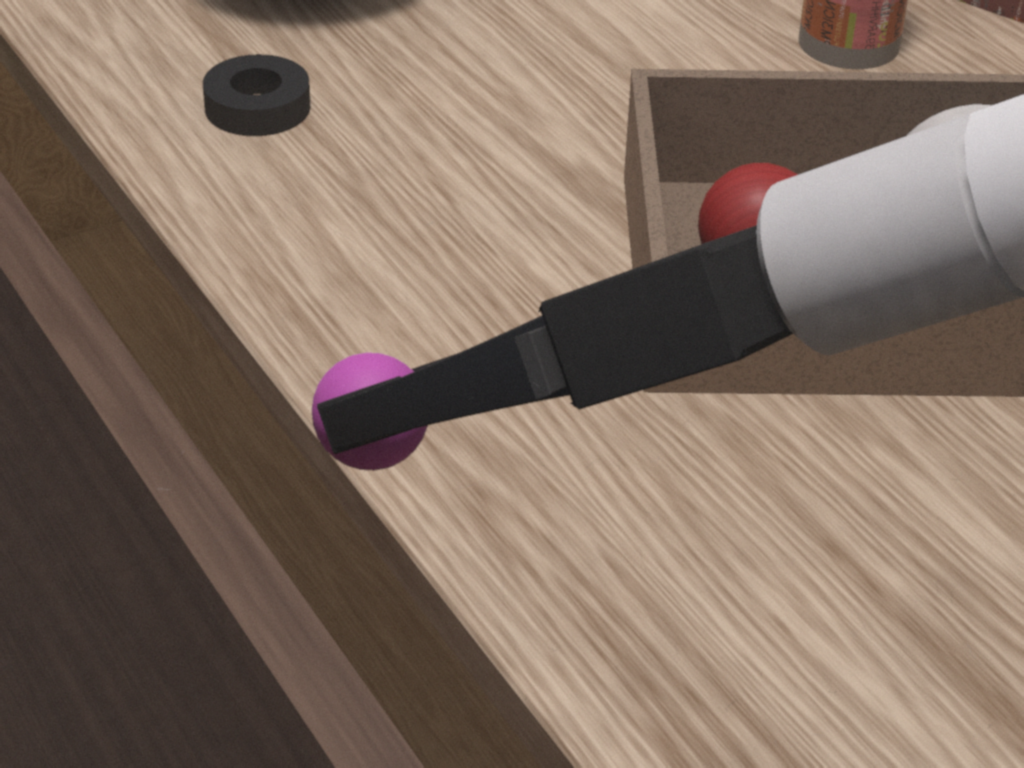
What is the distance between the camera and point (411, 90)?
1.291 meters

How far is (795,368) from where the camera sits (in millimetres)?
1057

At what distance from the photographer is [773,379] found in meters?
1.061

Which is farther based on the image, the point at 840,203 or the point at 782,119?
the point at 782,119

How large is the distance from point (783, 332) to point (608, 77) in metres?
0.747

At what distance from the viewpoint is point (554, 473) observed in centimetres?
101.6

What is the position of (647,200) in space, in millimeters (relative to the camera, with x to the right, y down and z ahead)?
(71, -96, 1070)

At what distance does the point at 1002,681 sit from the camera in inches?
36.04

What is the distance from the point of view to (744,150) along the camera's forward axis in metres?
1.199

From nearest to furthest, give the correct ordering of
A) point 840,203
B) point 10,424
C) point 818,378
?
point 840,203 → point 10,424 → point 818,378

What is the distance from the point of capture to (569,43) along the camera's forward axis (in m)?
1.341

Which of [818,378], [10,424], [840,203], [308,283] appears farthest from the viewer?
[308,283]

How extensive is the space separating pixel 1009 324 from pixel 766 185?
0.150 m

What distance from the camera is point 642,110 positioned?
3.734ft

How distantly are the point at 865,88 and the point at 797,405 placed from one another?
0.219 m

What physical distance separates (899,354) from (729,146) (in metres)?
0.204

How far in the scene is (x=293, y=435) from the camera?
106.7 centimetres

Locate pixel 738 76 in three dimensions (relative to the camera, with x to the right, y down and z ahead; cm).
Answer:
(12.9, -17.5, 116.9)

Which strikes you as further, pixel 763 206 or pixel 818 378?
pixel 818 378

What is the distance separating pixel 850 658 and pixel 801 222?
15.60 inches

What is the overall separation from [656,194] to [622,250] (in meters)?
0.093

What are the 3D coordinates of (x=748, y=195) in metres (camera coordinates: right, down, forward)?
(0.126, -0.101, 1.093)
